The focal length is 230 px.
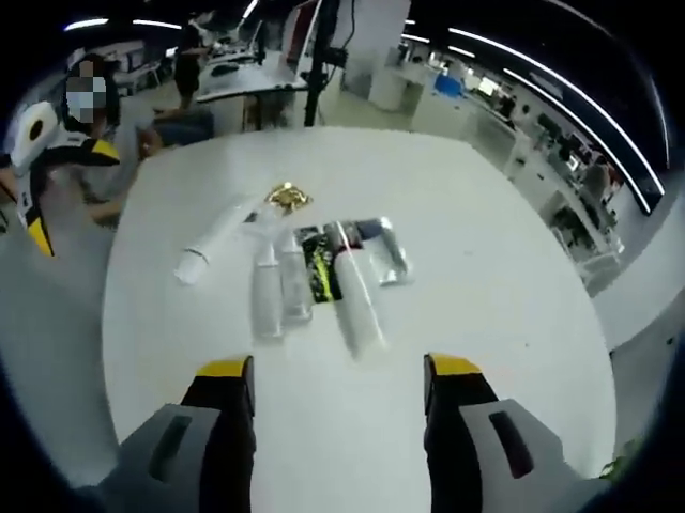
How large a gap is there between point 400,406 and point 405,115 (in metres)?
3.592

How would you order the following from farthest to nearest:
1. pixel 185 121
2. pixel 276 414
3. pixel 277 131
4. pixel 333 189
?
pixel 185 121 → pixel 277 131 → pixel 333 189 → pixel 276 414

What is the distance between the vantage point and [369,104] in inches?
118.98

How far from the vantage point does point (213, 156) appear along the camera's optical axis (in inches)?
16.15

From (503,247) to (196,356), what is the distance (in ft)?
1.915

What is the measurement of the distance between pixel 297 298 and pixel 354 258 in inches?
3.24

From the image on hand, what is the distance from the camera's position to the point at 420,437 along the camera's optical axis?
0.607ft

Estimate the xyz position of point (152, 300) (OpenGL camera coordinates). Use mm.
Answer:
(-240, -56, -216)

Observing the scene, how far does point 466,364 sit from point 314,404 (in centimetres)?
17.5

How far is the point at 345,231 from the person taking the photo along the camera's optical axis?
29.8 centimetres

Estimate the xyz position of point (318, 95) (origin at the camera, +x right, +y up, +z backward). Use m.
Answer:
(-0.064, 0.519, -0.588)

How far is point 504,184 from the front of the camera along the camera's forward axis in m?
0.646

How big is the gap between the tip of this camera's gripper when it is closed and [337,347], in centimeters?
12.1

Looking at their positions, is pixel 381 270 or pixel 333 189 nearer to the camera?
pixel 381 270

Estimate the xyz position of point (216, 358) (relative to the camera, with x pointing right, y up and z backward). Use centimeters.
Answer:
(-13.2, -10.9, -20.3)

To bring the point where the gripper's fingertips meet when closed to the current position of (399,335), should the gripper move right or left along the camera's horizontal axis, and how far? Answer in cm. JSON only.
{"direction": "right", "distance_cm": 6.3}

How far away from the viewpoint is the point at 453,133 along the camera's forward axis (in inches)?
75.79

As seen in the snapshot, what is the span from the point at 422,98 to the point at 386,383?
9.875ft

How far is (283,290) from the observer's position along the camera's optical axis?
238 millimetres

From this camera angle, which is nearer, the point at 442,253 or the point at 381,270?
the point at 381,270

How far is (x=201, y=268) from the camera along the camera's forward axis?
0.243 metres

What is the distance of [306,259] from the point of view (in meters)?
0.297

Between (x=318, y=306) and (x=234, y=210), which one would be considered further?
(x=234, y=210)

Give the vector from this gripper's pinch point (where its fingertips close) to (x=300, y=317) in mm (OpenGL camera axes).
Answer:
(-50, -6, -96)

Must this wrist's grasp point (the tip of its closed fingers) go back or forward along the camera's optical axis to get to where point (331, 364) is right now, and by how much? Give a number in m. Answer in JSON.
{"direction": "forward", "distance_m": 0.098}

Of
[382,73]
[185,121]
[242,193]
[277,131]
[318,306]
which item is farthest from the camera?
[382,73]

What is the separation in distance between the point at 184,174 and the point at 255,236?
247 millimetres
